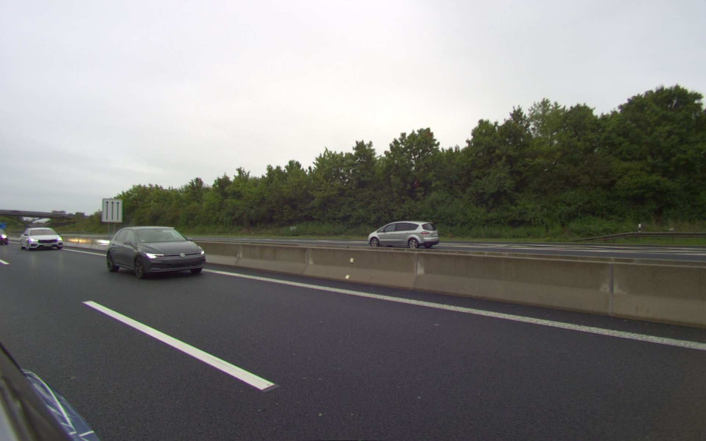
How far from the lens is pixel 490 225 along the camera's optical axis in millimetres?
35308

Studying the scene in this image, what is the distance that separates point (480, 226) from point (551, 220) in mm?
6085

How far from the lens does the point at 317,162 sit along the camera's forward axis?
168 ft

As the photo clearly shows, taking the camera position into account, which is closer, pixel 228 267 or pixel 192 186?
pixel 228 267

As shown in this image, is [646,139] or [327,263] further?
[646,139]

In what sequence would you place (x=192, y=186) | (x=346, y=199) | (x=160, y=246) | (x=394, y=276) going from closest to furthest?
(x=394, y=276)
(x=160, y=246)
(x=346, y=199)
(x=192, y=186)

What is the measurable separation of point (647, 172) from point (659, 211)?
3185 mm

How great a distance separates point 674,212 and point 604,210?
4367mm

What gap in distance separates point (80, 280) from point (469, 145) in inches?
1498

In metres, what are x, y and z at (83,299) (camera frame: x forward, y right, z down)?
(7.63, -5.49, 1.62)

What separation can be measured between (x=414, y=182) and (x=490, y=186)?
9.74 metres

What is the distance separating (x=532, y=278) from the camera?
253 inches

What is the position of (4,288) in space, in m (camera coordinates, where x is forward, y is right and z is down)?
(9.25, -8.64, 1.70)

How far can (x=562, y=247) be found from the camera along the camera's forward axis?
22471mm

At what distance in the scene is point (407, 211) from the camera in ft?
133

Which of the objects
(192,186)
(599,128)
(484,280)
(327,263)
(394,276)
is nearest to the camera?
(484,280)

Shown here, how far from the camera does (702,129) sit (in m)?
30.9

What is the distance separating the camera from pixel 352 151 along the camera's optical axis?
163 ft

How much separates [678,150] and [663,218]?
17.0 feet

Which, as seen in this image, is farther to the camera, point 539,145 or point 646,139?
point 539,145

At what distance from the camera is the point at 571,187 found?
1470 inches

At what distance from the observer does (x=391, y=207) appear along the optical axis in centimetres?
4195

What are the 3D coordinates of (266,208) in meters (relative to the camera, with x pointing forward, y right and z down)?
(55.86, -12.38, -1.64)
